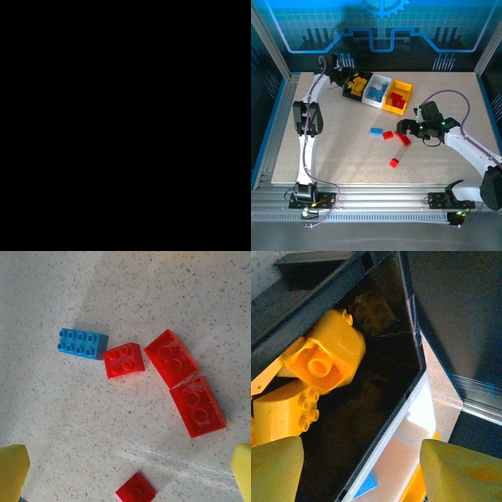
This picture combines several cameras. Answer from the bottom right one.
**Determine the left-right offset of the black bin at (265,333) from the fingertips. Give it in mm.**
left by 35

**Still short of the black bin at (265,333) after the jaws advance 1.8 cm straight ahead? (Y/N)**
N

